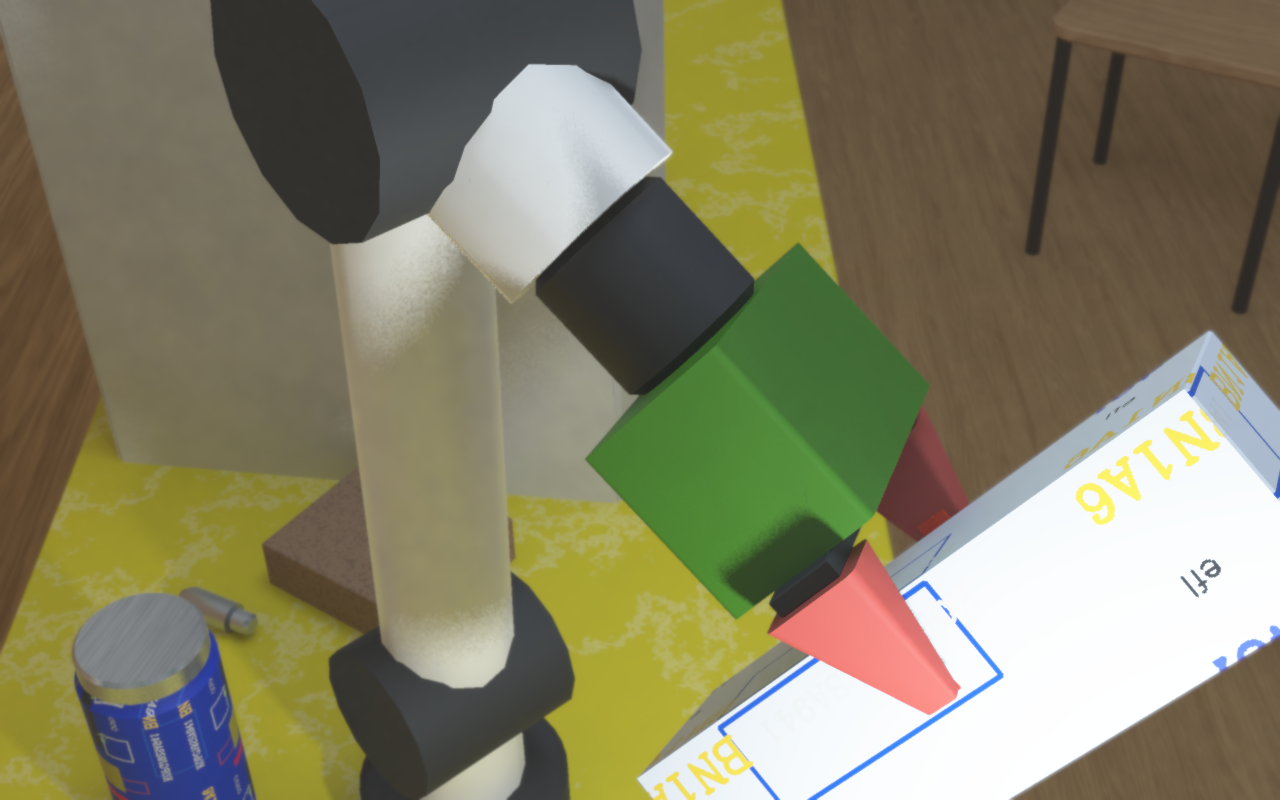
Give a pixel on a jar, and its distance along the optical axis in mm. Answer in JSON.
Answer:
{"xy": [159, 702], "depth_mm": 792}

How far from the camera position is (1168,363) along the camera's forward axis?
477mm

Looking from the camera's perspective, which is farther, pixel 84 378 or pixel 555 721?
pixel 84 378

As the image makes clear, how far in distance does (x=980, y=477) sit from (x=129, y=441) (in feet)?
5.481

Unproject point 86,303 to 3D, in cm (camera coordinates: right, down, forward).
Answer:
(-35.5, -6.2, 105.3)

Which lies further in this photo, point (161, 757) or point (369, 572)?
point (369, 572)

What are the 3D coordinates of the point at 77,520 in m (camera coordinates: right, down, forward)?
(-0.373, 0.080, 1.089)

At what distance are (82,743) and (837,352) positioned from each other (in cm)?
62.7

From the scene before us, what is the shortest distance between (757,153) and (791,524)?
1048 mm

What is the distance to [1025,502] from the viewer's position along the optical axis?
1.451 ft

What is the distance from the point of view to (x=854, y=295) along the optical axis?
9.642 feet

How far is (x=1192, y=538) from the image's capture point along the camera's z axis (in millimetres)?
427

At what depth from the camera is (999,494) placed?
491mm

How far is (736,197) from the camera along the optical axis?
139.9 cm

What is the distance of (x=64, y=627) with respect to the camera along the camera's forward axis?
1.012 m

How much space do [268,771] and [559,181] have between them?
57.2 cm

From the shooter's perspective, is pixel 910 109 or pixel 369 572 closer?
pixel 369 572

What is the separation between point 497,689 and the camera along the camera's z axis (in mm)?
800
